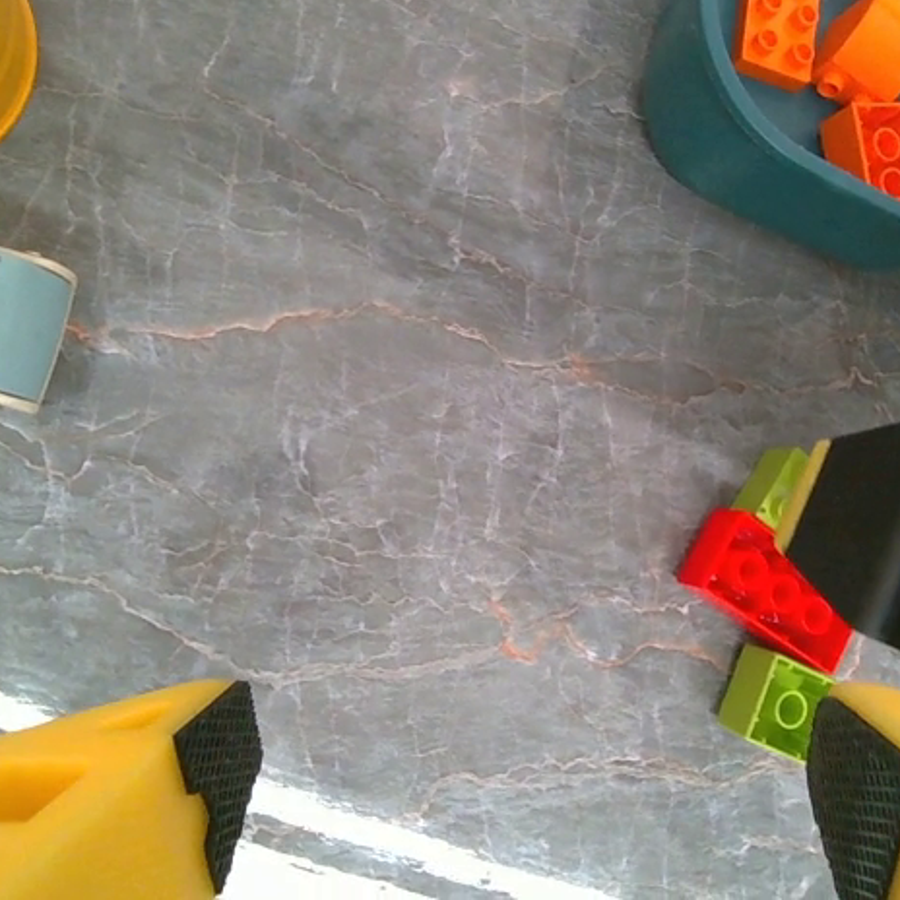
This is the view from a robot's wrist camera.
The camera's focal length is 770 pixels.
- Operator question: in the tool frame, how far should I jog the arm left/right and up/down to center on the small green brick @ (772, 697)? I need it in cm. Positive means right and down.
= 8.5, 12.8
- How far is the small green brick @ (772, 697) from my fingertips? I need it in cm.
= 20.4
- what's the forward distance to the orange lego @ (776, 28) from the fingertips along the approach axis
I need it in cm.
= 26.9
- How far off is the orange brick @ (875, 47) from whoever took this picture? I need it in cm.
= 29.3
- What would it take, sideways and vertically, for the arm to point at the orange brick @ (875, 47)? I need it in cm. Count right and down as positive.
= 13.1, -8.0
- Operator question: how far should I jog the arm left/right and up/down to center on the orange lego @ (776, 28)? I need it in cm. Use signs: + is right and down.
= 9.4, -8.7
